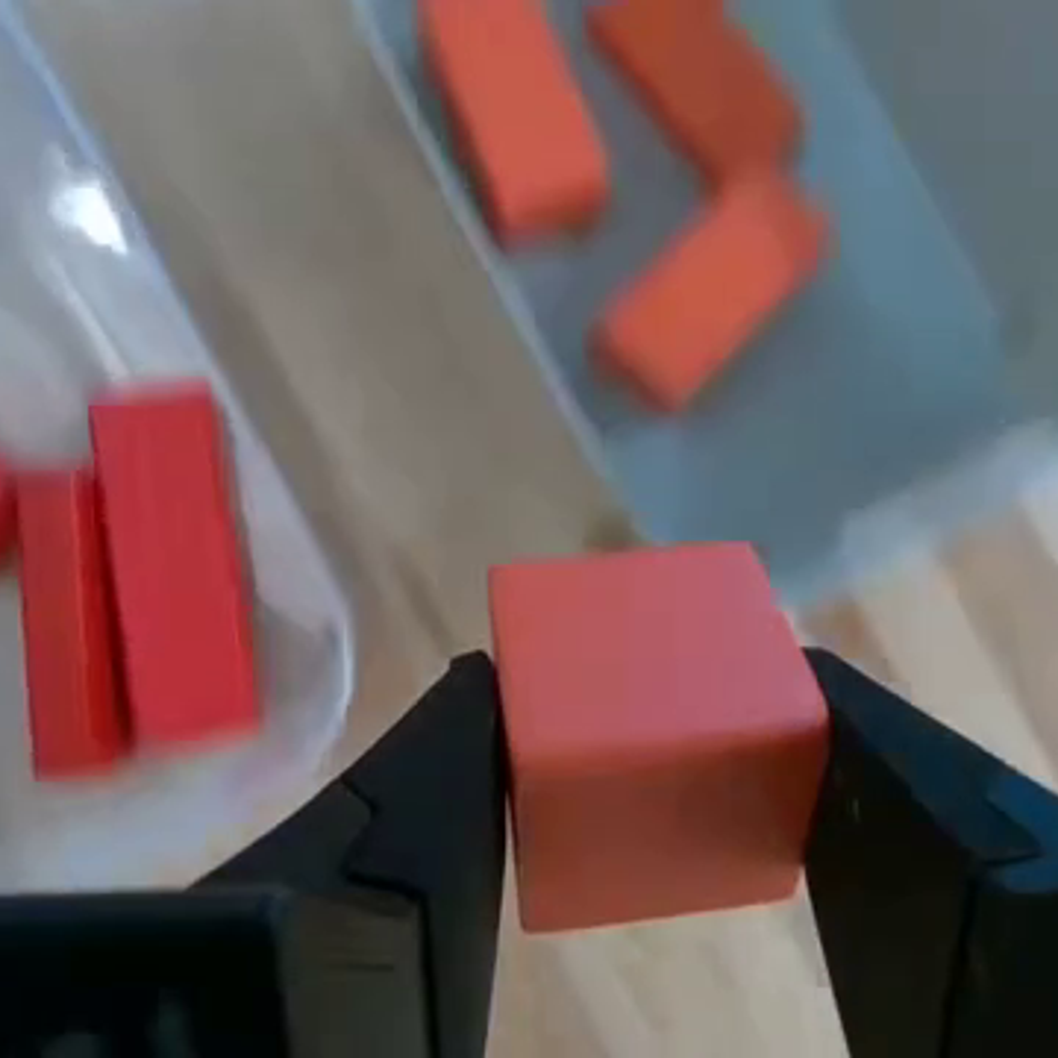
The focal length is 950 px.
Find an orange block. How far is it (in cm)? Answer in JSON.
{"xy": [662, 700], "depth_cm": 8.9}
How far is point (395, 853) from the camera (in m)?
0.063
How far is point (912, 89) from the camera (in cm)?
25.8
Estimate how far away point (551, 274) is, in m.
0.266
